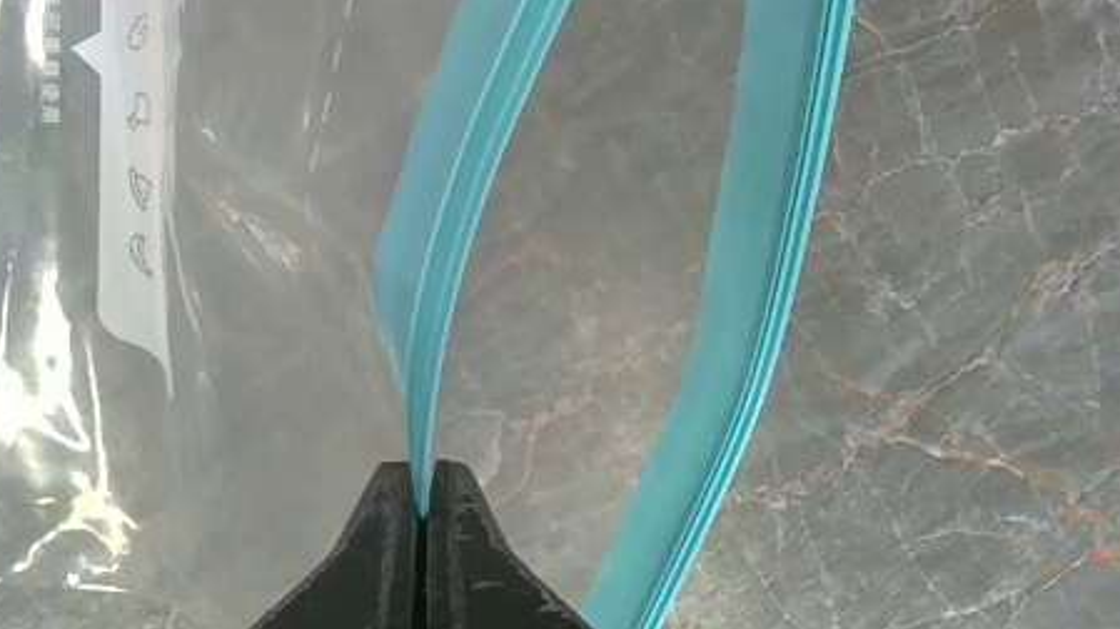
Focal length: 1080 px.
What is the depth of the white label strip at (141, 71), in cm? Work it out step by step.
True size ≈ 1.9 cm
Endpoints: (95, 70), (175, 72)
Apparent size = √((175 - 95)² + (72 - 70)²) = 80 px
Depth = focal length × true size / apparent size = 1080 × 1.9 / 80 = 25.6 cm
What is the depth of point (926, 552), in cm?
29.4
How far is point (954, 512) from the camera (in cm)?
29.4
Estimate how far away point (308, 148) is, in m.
0.27
